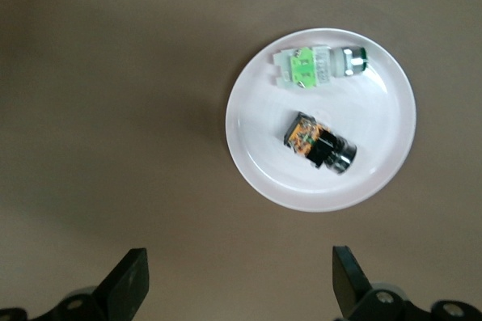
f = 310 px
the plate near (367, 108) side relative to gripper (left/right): Right
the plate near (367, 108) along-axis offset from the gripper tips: 155 millimeters
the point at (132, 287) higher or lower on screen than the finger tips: Lower
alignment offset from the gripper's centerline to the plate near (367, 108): 118 millimeters right / 72 millimeters up
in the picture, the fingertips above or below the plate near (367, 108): Below
